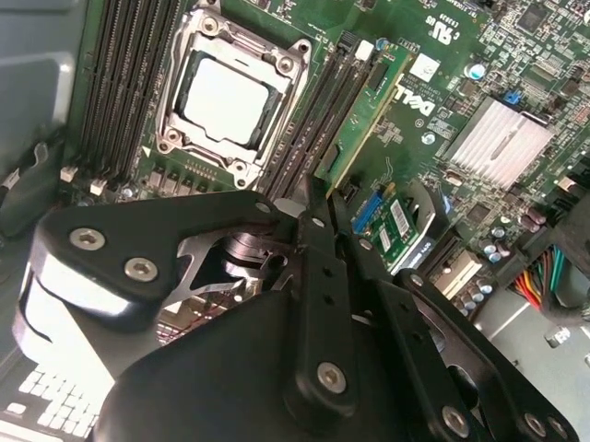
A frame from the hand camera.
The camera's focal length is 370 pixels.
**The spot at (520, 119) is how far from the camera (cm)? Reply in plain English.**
Estimated at 20.8 cm.

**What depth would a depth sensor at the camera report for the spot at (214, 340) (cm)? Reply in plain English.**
It's roughly 7.1 cm from the lens.

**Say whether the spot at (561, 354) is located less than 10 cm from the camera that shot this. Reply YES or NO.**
NO

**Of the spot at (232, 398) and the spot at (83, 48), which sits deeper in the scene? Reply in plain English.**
The spot at (83, 48).

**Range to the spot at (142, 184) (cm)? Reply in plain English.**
25.6 cm from the camera.

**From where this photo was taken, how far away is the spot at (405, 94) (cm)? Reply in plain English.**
It's 21.5 cm away.

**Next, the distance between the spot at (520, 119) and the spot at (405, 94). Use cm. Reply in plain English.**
Approximately 6.7 cm.

